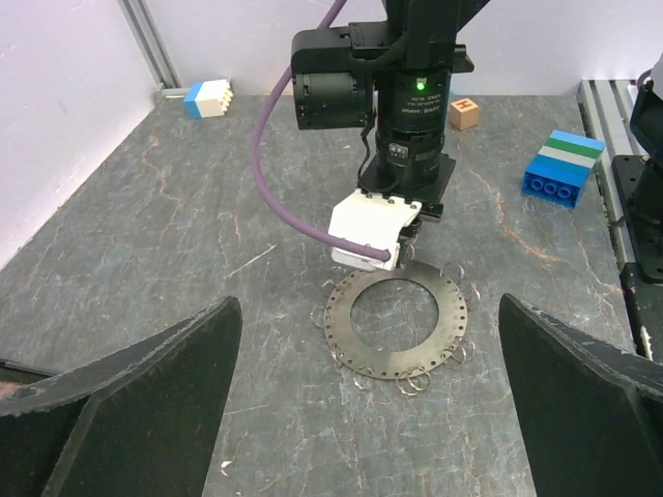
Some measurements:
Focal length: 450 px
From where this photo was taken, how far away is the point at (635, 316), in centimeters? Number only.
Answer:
39.0
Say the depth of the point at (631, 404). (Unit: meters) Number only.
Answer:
0.070
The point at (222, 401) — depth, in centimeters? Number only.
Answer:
13.6
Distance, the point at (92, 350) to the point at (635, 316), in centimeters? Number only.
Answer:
52.7
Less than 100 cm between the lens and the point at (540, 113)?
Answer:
yes
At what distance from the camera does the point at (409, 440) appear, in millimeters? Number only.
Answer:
352
